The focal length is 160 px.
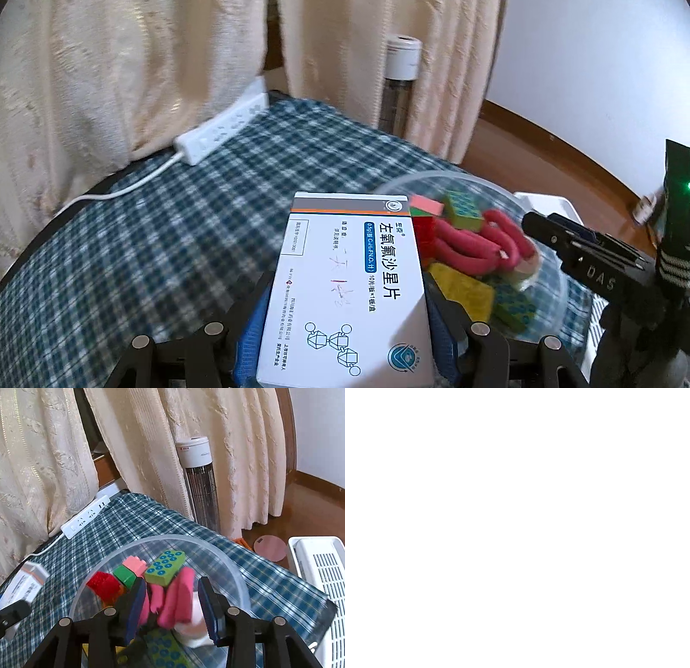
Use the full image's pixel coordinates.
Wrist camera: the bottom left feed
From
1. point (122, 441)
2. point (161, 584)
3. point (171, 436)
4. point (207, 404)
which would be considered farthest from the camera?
point (207, 404)

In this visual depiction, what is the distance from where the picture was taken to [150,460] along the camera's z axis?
0.49 m

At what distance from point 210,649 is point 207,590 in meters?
0.09

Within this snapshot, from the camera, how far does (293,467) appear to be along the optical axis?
1.63 metres

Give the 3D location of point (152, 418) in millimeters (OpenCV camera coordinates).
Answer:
(-57, -322, 386)

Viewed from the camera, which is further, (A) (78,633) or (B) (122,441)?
(B) (122,441)

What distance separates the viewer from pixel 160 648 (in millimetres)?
125

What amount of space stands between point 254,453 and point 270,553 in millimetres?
713

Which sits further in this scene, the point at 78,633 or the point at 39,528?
the point at 39,528

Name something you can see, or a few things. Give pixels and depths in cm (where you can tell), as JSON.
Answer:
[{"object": "tower heater", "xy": [199, 481], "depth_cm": 58.1}, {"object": "small green block", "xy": [125, 575], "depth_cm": 19.7}, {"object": "bowl", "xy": [234, 572], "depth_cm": 15.8}, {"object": "box", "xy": [20, 585]}, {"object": "red brick", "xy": [103, 584], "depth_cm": 17.0}, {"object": "white slotted basket", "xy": [327, 590]}]

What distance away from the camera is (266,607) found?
0.448 ft

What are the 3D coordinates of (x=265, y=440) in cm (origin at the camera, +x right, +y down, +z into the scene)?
(59.1, -57.7, 78.7)

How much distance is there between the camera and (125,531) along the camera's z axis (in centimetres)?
34.6

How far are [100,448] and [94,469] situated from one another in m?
0.15

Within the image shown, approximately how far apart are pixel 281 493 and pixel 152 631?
1.39 metres

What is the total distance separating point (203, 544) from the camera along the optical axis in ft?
0.67

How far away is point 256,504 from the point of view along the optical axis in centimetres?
109.5

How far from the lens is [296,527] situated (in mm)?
1105
